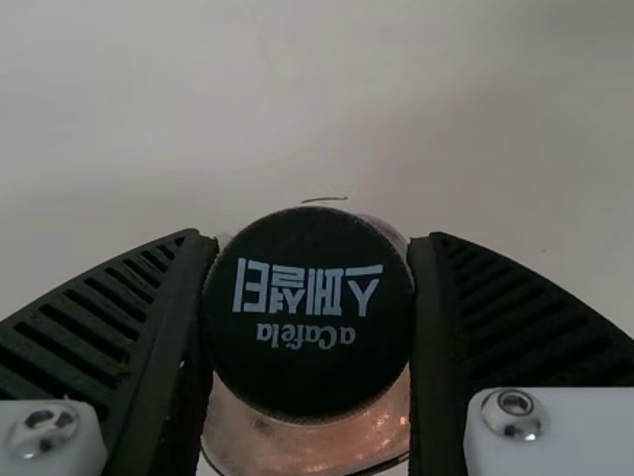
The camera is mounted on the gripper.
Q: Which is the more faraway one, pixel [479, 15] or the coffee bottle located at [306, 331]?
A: It would be pixel [479, 15].
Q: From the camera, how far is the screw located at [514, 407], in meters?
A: 0.071 m from the camera.
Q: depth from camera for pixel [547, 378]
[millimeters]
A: I'd say 83 mm.
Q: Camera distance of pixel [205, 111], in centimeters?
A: Depth: 29.6 cm.
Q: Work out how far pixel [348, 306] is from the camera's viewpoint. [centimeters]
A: 10.1 cm from the camera.
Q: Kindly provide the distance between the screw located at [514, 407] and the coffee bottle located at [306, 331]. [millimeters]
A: Around 40 mm.
